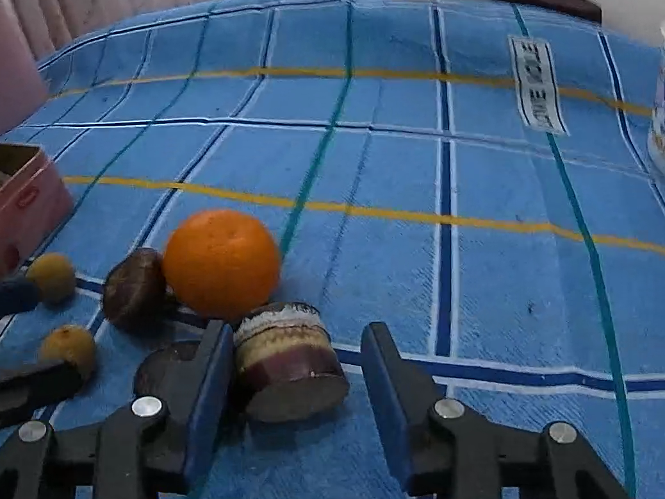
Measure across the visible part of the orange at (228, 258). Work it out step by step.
Real size ≈ 4.4 cm
Endpoints: (174, 291), (270, 234)
Size in pixels = √((270 - 174)² + (291 - 234)²) = 112 px
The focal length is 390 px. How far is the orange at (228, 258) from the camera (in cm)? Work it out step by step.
Distance from the camera = focal length · real size / size in pixels = 390 · 4.4 / 112 = 15.3 cm
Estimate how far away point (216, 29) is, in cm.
35.6
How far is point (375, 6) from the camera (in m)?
0.29
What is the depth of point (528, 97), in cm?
25.0
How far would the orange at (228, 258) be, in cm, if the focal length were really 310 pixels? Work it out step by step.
Distance from the camera = focal length · real size / size in pixels = 310 · 4.4 / 112 = 12.2 cm
